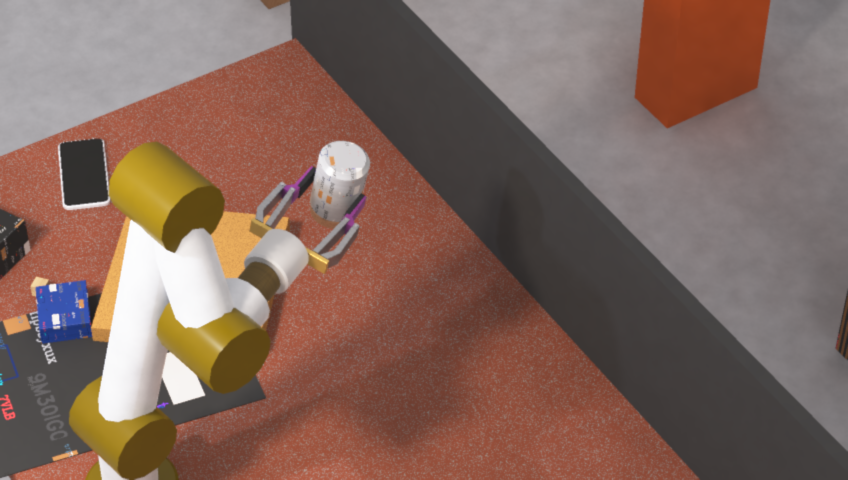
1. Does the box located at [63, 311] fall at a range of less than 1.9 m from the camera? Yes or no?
No
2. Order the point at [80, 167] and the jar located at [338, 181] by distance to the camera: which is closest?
jar located at [338, 181]
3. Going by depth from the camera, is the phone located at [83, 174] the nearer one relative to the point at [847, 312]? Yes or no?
Yes
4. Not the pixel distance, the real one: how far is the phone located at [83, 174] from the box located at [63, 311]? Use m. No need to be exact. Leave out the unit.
0.3
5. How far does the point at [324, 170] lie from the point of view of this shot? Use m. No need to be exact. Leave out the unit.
2.8
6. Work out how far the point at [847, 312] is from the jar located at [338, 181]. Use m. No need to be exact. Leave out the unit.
1.7
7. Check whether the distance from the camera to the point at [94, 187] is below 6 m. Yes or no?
Yes
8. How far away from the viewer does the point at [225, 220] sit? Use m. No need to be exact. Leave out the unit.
3.2
